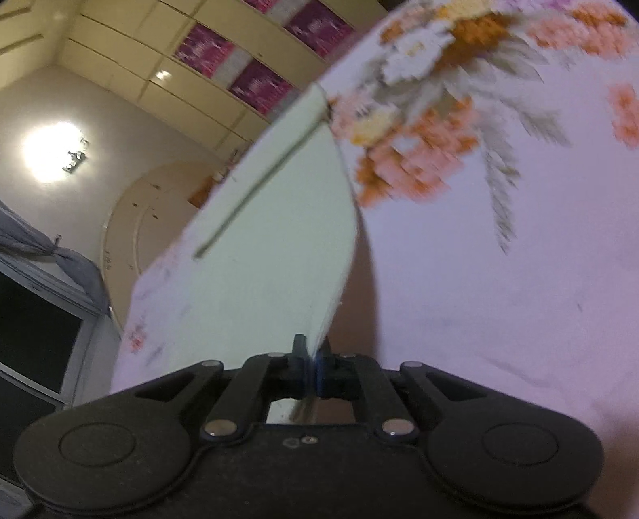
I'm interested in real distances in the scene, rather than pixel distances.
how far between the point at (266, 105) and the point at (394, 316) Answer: 267.8 cm
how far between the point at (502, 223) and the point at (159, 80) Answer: 288.9 cm
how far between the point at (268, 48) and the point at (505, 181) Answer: 258.7 cm
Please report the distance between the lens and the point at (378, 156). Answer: 26.9 cm
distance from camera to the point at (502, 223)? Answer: 14.6 cm
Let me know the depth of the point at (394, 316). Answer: 17.5 cm
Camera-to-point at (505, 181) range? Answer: 15.3 cm
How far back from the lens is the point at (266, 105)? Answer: 240.3 cm
